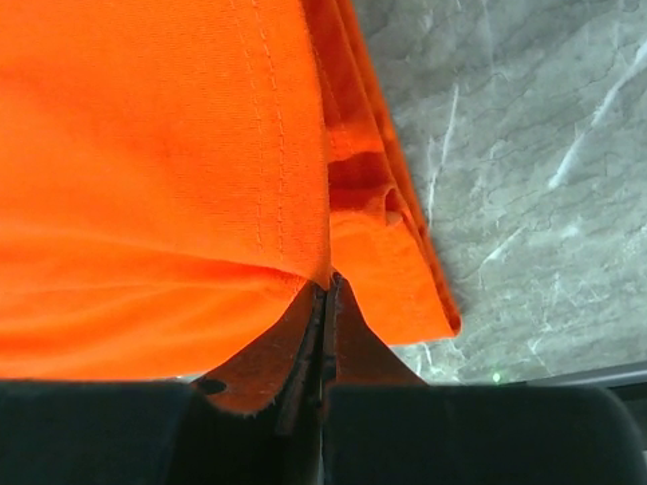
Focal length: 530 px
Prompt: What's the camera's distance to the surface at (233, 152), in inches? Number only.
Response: 6.9

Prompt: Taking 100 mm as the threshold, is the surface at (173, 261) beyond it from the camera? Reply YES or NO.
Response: YES

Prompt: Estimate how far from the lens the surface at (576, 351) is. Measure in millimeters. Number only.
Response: 268

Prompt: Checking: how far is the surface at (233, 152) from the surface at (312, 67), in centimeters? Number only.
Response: 4.1

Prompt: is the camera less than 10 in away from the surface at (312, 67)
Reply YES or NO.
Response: YES

